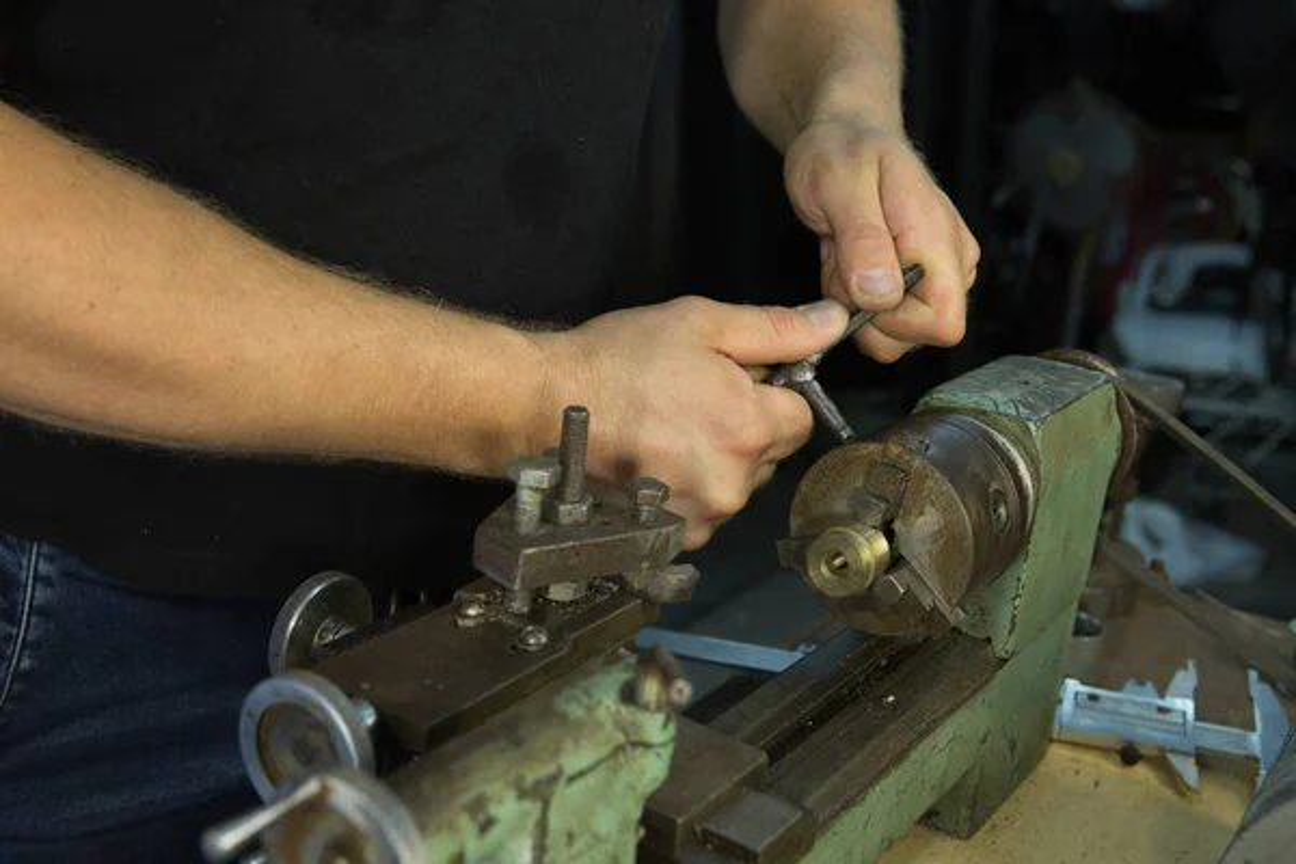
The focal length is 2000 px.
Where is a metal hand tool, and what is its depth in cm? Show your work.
Location: (1169, 722)
Edges: (1057, 711), (1286, 735)
Apparent span = √((1286 − 1057)² + (735 − 711)²) = 230 px
Physical span ≈ 13.1 cm
Distance from the camera = focal length × physical span ÷ apparent span = 2000 × 13.1 ÷ 230 = 113.9 cm
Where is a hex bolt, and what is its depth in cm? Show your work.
Location: (573, 452)
Edges: (571, 502), (577, 407)
Apparent span = √((577 − 571)² + (502 − 407)²) = 95 px
Physical span ≈ 3.9 cm
Distance from the camera = focal length × physical span ÷ apparent span = 2000 × 3.9 ÷ 95 = 82.1 cm
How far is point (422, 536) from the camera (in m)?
1.11
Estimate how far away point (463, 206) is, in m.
1.06
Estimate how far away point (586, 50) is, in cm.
110.1
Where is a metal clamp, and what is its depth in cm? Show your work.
Location: (573, 525)
Edges: (474, 549), (681, 517)
Apparent span = √((681 − 474)² + (549 − 517)²) = 209 px
Physical span ≈ 8.7 cm
Distance from the camera = focal length × physical span ÷ apparent span = 2000 × 8.7 ÷ 209 = 83.3 cm
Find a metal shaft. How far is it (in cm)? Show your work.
Location: (869, 316)
Edges: (832, 346), (921, 268)
Apparent span = √((921 − 832)² + (346 − 268)²) = 118 px
Physical span ≈ 6.2 cm
Distance from the camera = focal length × physical span ÷ apparent span = 2000 × 6.2 ÷ 118 = 105.1 cm
